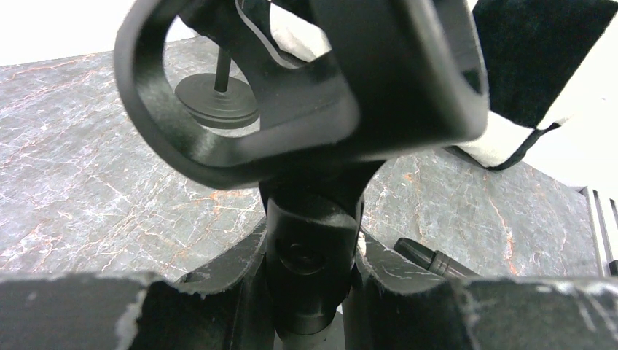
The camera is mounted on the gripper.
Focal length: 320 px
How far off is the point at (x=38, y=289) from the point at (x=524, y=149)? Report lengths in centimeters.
55.4 cm
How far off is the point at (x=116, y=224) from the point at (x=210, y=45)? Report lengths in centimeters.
38.9 cm
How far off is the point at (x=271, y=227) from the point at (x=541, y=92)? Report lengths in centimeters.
46.3 cm
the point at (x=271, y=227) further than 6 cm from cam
yes
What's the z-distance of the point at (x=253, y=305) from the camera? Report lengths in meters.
0.070 m
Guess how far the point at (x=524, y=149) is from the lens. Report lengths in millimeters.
466 mm
